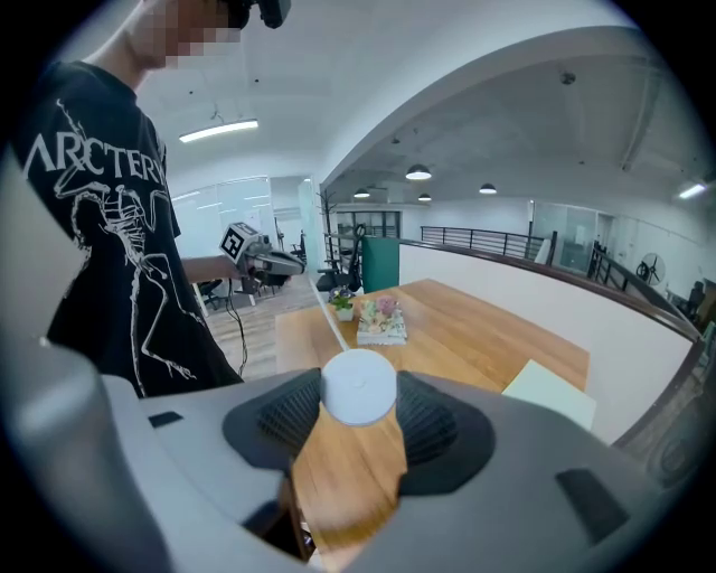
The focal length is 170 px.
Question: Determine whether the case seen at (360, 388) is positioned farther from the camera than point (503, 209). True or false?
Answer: false

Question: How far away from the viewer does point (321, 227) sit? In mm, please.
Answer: 3606 mm

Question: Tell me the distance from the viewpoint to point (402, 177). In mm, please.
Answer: 5611 mm

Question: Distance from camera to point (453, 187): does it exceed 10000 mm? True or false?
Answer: false

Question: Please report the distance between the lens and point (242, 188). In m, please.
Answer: 2.690 m

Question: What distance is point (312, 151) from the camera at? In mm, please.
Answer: 2941 mm

